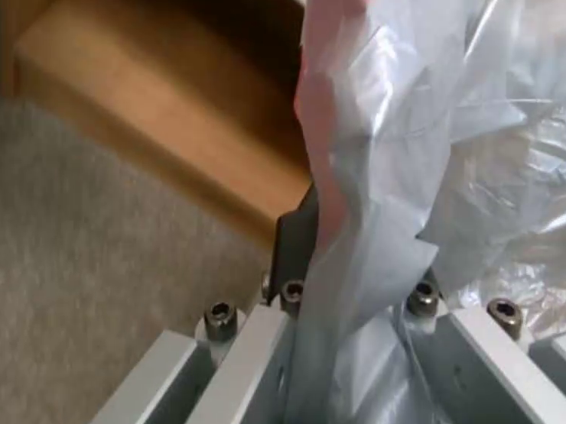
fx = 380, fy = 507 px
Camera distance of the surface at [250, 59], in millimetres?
567 millimetres.
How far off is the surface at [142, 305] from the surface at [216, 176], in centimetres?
14.1 centimetres.
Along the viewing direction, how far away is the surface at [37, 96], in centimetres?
43.5 centimetres.
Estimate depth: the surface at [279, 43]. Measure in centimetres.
61.4 centimetres.
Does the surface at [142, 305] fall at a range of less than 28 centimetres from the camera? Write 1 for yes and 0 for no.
0
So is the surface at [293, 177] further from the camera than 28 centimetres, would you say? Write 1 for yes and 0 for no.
1
